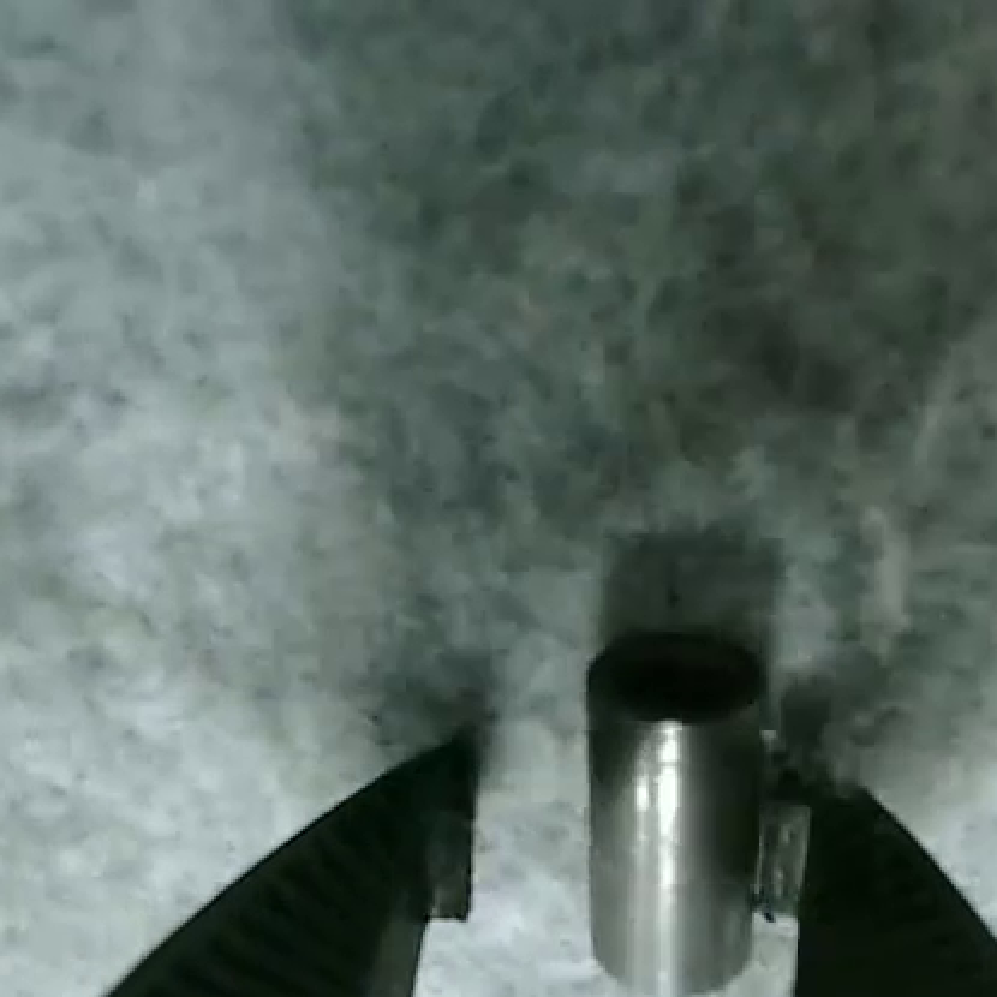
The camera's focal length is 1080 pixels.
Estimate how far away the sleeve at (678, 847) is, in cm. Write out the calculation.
Actual size ≈ 3.8 cm
Edges: (675, 630), (681, 996)
Size in pixels = √((681 - 675)² + (996 - 630)²) = 366 px
Depth = focal length × actual size / size in pixels = 1080 × 3.8 / 366 = 11.2 cm
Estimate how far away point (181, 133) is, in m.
0.095
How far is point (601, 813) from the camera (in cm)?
11.0
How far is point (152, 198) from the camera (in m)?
0.097
